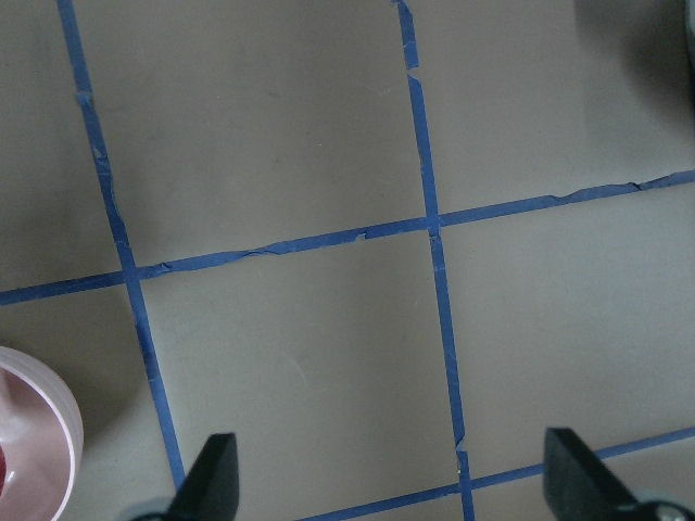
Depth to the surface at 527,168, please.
about 40 centimetres

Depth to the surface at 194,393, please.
about 40 centimetres

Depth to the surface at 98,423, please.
about 39 centimetres

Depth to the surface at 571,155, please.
about 40 centimetres

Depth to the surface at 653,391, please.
about 45 centimetres

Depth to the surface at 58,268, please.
about 37 centimetres

